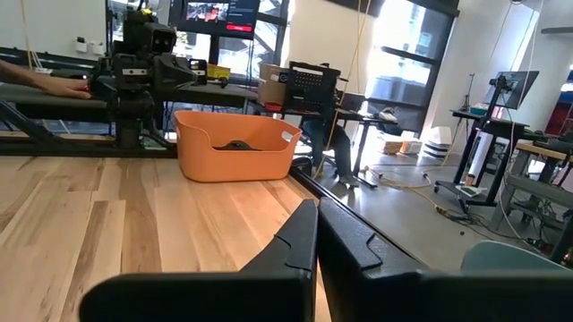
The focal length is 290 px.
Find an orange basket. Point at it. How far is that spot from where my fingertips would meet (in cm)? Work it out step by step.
Where the fingertips would meet: at (320, 210), depth ≈ 10.9 cm
Orange basket: at (239, 129), depth ≈ 76.7 cm
Forward = object depth - fingertip depth = 76.7 - 10.9 = 65.8 cm
Right of the fingertips ≈ -14.8 cm
Down from the fingertips ≈ -10.2 cm
Straight-line distance = √(forward² + right² + down²) = √(65.8² + (-14.8)² + (-10.2)²) = 68.2 cm
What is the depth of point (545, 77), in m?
4.578
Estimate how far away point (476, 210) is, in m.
3.038
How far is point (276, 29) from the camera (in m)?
3.595
